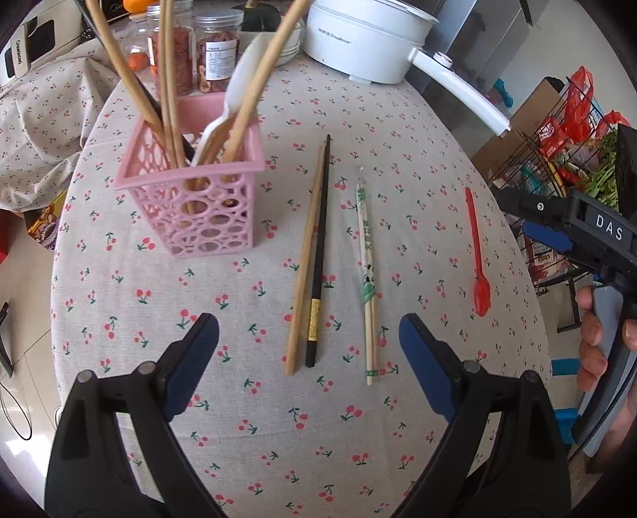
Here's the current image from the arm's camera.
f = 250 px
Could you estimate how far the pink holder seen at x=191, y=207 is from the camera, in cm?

Approx. 12.7 cm.

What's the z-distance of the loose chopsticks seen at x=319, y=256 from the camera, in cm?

Approx. 20.2 cm.

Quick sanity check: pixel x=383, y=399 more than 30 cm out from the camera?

No.

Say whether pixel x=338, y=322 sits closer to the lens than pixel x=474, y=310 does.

Yes.

